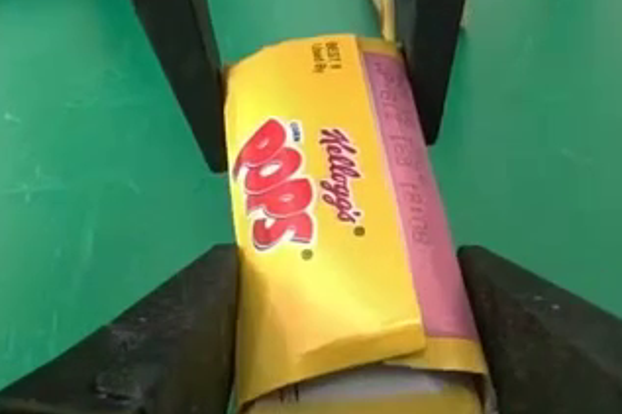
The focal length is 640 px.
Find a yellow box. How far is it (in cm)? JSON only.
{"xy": [362, 383], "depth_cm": 8.8}
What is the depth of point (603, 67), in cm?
31.1
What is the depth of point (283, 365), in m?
0.087
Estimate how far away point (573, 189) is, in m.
0.268
